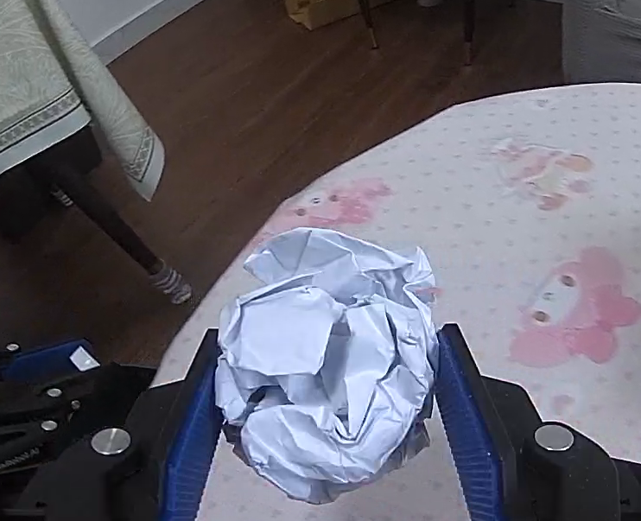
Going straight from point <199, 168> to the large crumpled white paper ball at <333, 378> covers 1198 millimetres.
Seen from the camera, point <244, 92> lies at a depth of 1428 millimetres.
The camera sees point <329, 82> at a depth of 1364 millimetres.
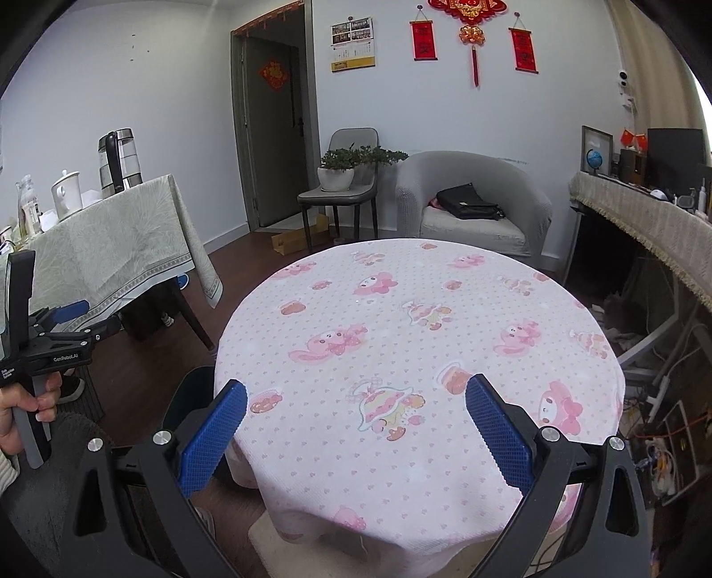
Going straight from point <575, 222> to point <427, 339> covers 1474 millimetres.
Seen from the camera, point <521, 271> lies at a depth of 393 millimetres.
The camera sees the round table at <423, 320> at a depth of 301 millimetres.
